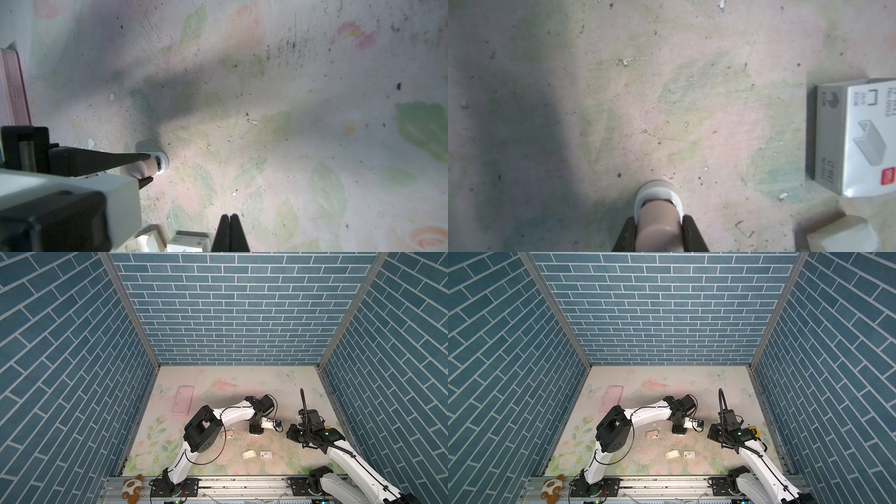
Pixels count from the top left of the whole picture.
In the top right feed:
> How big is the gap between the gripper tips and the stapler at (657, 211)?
The stapler at (657, 211) lies roughly 1.3 cm from the fingertips.
